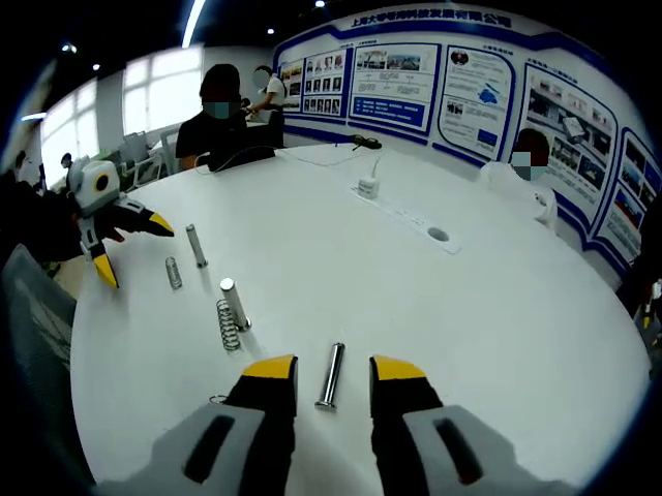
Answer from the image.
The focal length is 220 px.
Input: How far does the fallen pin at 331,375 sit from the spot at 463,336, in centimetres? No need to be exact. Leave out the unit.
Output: 14
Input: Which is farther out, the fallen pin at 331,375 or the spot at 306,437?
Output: fallen pin at 331,375
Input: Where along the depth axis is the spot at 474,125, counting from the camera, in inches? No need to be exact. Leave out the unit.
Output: 54
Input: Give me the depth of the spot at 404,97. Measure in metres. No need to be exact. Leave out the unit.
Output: 1.75
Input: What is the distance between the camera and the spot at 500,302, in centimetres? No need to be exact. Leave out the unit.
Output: 23
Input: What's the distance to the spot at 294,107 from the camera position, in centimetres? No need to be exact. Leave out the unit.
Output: 320
